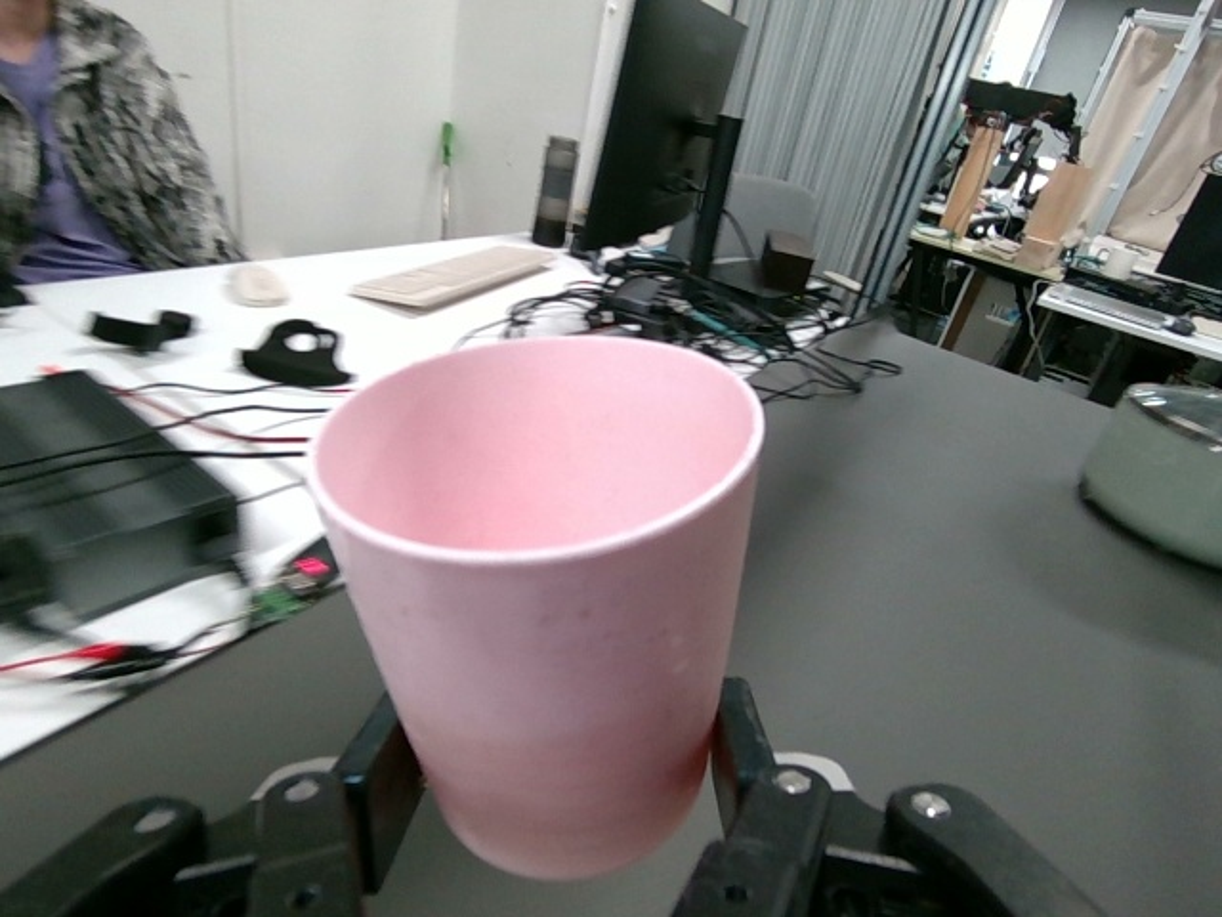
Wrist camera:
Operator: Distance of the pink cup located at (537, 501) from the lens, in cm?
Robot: Its depth is about 15.7 cm.
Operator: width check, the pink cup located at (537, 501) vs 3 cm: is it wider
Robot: Yes.
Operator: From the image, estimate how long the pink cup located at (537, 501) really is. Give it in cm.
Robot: close to 9.6 cm
